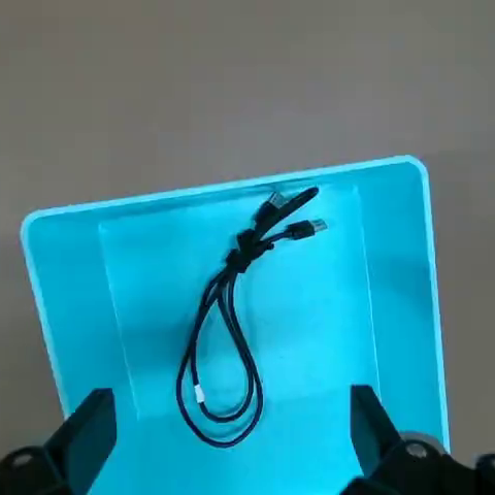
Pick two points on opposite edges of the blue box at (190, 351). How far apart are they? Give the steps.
True size ≈ 24.1 cm
Endpoints: (54, 372), (438, 314)
Size in the image = √((438 − 54)² + (372 − 314)²) = 388 px
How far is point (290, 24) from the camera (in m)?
0.315
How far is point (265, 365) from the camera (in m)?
0.351
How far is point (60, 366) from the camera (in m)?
0.240
